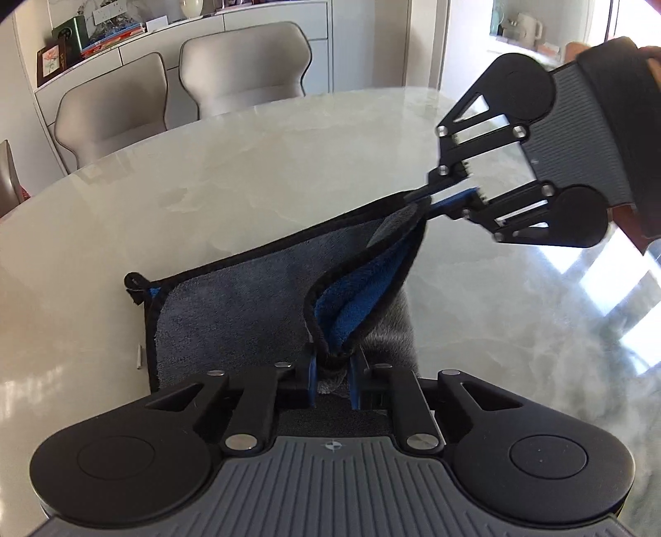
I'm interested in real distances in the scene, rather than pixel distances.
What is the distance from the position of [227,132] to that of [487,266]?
0.412 m

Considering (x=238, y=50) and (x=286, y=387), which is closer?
(x=286, y=387)

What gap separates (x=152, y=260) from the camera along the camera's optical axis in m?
0.261

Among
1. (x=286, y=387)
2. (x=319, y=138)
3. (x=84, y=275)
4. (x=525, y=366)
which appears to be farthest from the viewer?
(x=319, y=138)

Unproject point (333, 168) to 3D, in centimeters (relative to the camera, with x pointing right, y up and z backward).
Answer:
(0.3, 13.0, -34.5)

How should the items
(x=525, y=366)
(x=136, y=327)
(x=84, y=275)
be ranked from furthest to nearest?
(x=84, y=275) > (x=136, y=327) > (x=525, y=366)

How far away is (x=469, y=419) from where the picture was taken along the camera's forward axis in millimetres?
67

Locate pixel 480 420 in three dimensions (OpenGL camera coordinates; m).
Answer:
(0.038, -0.035, -0.065)

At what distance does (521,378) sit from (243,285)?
0.717 ft

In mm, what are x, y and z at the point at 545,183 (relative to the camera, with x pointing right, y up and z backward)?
(127, 57, -143)

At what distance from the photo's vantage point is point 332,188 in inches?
12.59

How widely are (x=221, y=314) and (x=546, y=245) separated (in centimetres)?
22.8

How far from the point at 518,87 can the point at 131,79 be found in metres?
1.094

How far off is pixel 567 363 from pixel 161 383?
303 millimetres

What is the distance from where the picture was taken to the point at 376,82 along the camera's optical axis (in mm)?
1234

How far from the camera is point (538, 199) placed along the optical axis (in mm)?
152

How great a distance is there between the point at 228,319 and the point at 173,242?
0.124 metres

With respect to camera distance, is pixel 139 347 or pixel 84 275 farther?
pixel 84 275

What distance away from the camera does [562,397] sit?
0.170m

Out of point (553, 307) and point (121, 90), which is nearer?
point (553, 307)

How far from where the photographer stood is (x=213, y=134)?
0.424 m

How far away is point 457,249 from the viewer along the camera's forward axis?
0.861 feet

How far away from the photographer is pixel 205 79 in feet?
2.636
